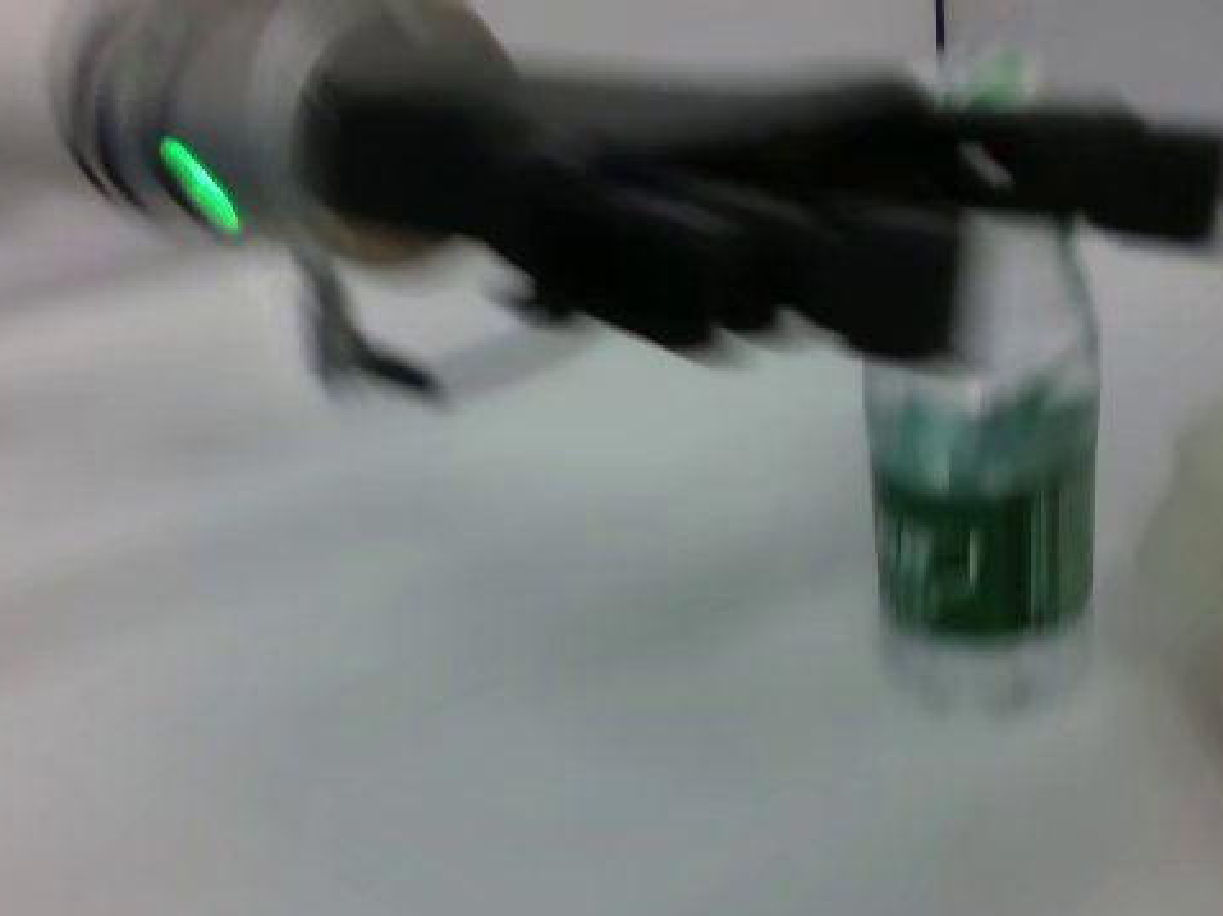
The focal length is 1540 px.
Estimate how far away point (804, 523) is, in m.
0.535
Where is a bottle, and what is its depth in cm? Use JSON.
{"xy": [983, 436], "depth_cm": 38.3}
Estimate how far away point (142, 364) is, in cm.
71.2
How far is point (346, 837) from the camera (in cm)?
43.3
